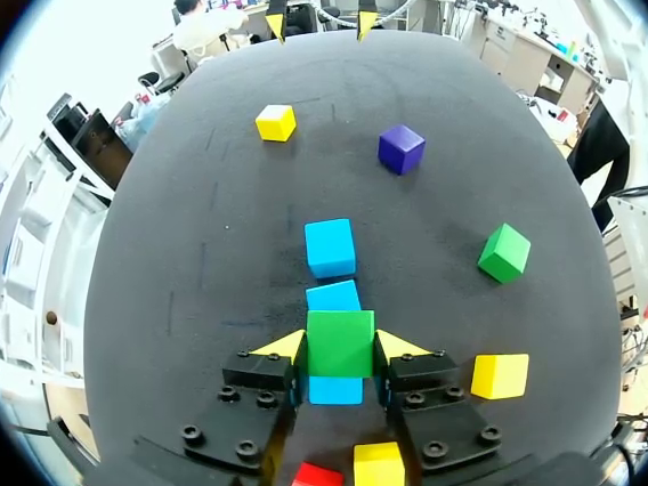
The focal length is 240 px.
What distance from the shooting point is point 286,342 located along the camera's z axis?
0.308ft

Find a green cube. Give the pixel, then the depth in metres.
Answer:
[341, 331], 0.100 metres

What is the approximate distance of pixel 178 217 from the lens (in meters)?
0.22

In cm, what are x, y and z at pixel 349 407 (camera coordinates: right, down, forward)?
(1.6, 11.3, 13.5)

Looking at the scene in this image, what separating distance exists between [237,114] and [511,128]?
385mm

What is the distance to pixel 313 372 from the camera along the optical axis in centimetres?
9.5

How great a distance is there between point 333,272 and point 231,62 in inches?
21.34

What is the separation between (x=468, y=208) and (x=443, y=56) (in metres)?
0.38

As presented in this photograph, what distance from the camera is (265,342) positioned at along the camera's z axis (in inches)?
6.33

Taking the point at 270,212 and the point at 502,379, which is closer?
the point at 502,379

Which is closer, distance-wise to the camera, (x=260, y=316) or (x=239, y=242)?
(x=260, y=316)

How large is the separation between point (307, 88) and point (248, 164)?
0.521 feet

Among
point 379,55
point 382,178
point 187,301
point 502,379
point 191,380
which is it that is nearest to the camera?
point 502,379

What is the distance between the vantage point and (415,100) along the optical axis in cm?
25.9

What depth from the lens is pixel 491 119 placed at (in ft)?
0.78

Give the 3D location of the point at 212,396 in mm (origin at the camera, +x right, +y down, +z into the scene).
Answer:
(-89, 119, 145)

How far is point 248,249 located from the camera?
195mm

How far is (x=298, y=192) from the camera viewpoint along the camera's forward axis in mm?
213
